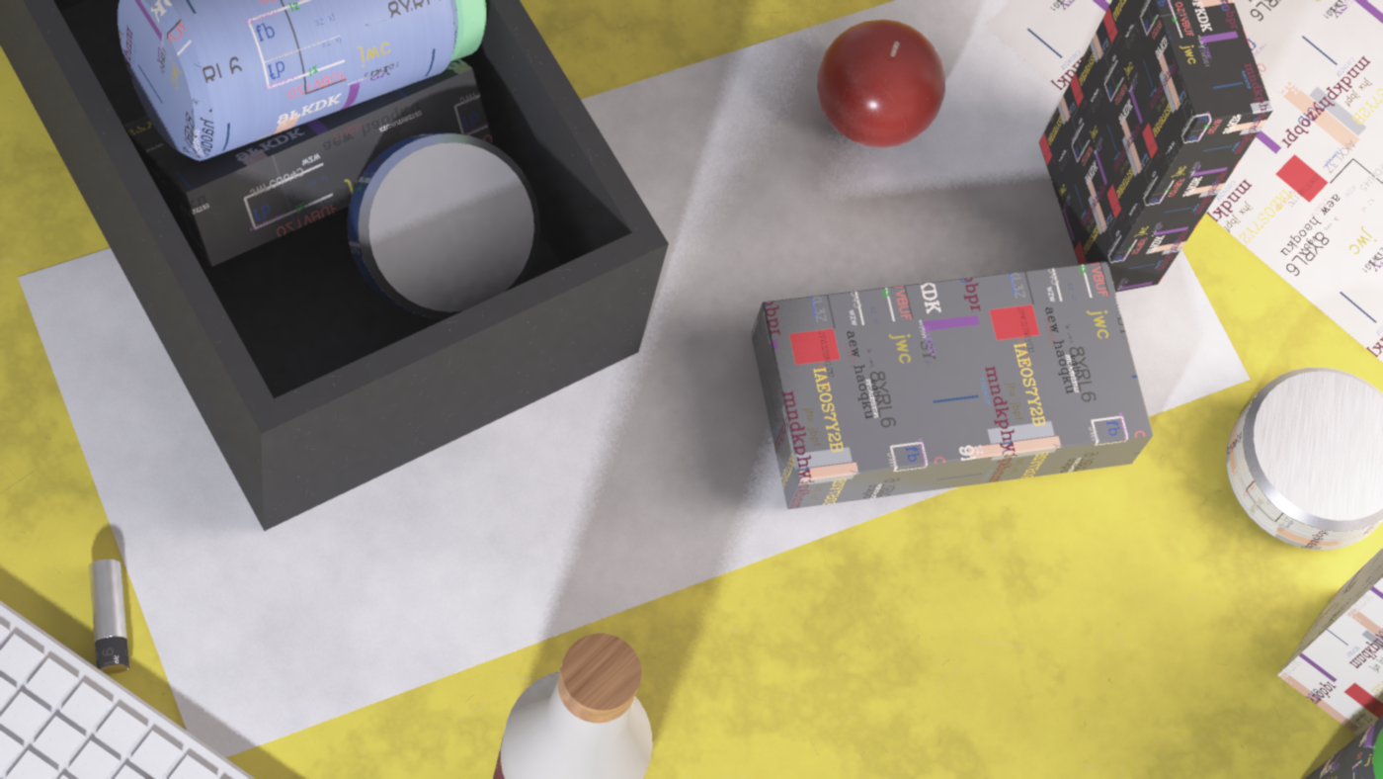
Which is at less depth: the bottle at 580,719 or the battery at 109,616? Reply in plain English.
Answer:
The closer one is the bottle.
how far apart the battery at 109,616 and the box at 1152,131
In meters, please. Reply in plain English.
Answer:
Close to 0.52 meters.
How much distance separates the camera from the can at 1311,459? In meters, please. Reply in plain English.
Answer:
Depth: 1.34 meters.
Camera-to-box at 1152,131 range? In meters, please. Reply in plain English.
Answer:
Roughly 1.28 meters from the viewpoint.
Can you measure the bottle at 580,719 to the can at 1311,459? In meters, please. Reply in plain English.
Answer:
The distance is about 0.45 meters.
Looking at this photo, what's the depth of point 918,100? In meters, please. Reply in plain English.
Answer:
That's 1.37 meters.
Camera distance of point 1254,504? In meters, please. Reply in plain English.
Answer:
Approximately 1.34 meters.
